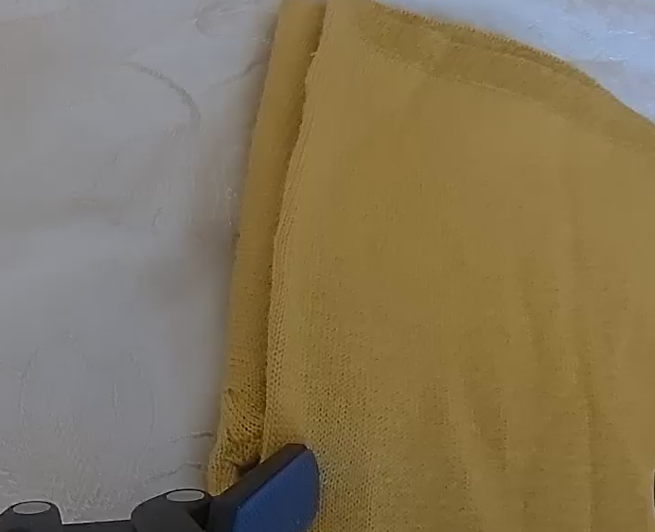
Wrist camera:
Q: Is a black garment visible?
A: no
